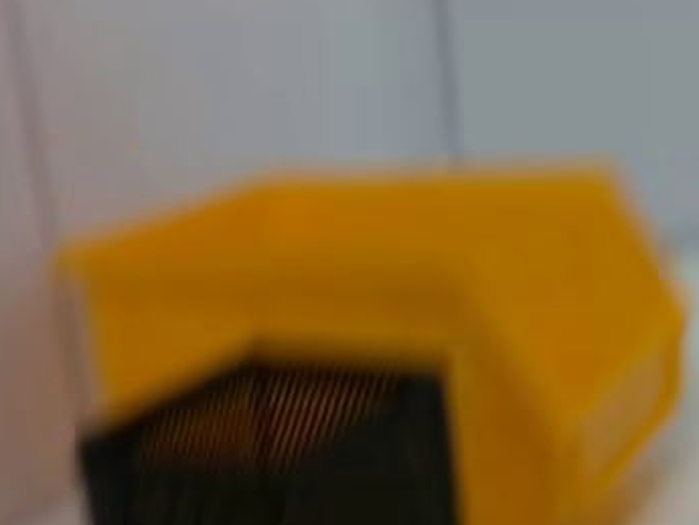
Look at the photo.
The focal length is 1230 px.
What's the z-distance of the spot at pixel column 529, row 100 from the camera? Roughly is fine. ~34in
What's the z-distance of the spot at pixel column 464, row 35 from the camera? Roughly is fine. ~34in
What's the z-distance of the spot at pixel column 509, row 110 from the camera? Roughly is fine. ~34in
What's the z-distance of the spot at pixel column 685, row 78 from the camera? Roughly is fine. ~32in
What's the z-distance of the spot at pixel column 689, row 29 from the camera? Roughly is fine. ~31in
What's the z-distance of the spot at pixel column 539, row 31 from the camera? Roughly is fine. ~33in
